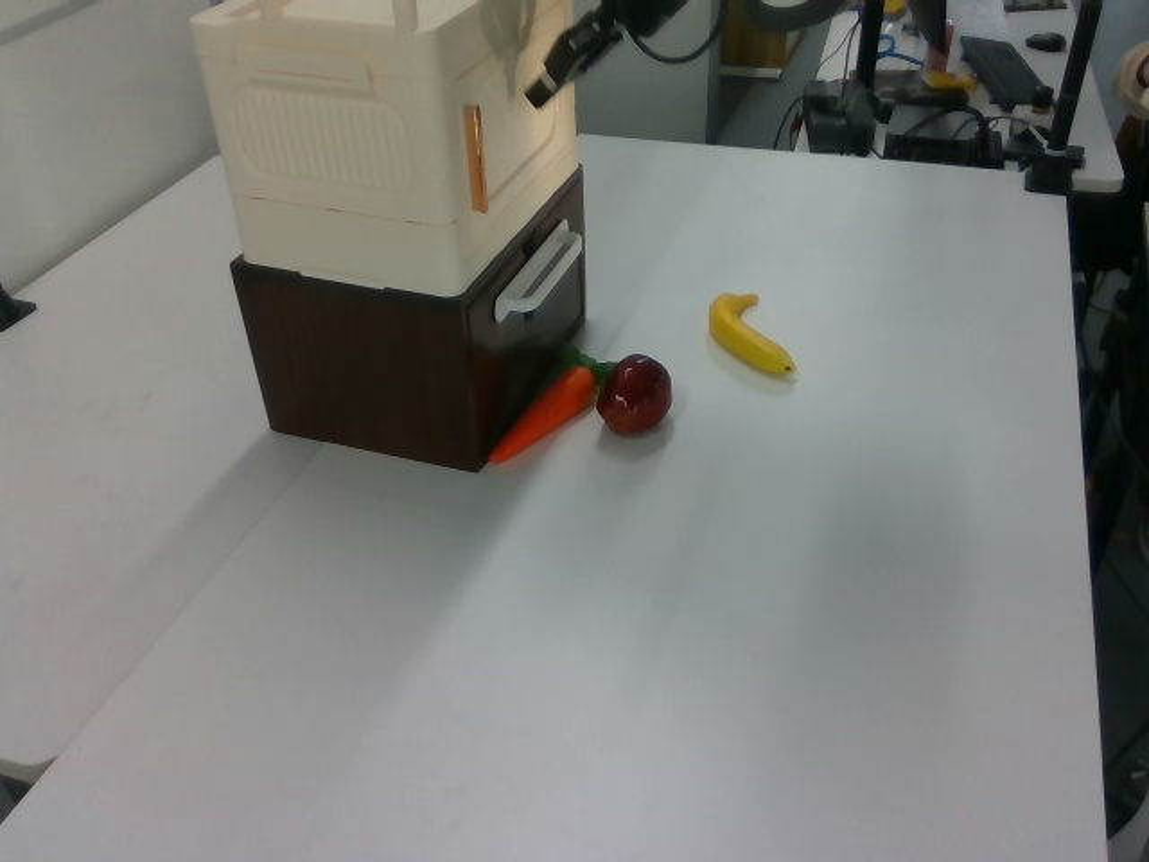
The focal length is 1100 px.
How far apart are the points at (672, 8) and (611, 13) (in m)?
0.06
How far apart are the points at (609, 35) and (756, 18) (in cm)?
18.9
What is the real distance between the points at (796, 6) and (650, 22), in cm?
18.5
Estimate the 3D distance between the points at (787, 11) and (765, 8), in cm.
1.7
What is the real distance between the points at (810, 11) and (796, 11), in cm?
1.1
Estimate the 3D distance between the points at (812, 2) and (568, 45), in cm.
24.0
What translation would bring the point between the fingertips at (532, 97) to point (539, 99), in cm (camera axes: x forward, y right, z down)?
-1.2, 0.8, 0.5
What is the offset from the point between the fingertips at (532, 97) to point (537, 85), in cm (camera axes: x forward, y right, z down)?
-2.2, 0.6, -0.6
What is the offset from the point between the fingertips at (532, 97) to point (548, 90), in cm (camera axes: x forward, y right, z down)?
-1.8, 1.6, -0.2
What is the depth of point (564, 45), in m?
0.99
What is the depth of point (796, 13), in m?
0.85
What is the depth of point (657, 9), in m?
0.98
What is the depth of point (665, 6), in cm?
98.1
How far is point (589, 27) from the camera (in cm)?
99.7
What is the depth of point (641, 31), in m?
1.00
